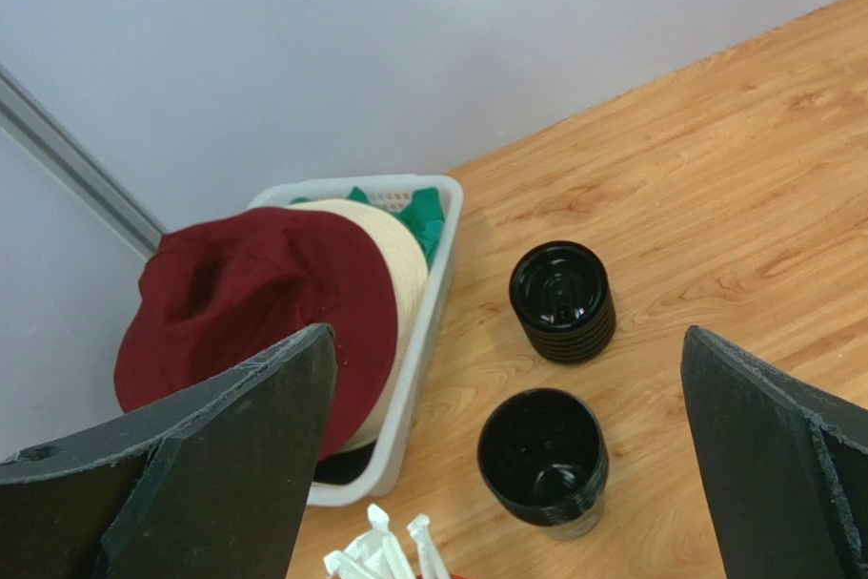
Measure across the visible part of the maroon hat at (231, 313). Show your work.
Real size ≈ 19.6 cm
Endpoints: (139, 291), (393, 352)
Size in the image = √((393 - 139)² + (352 - 291)²) = 261 px
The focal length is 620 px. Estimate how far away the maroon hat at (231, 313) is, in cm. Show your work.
Distance = focal length × real size / size in the image = 620 × 19.6 / 261 = 46.6 cm
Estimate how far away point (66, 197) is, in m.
0.635
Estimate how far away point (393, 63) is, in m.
0.702
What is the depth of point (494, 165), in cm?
81.6
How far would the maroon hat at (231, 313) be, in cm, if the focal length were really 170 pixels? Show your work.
Distance = focal length × real size / size in the image = 170 × 19.6 / 261 = 12.8 cm
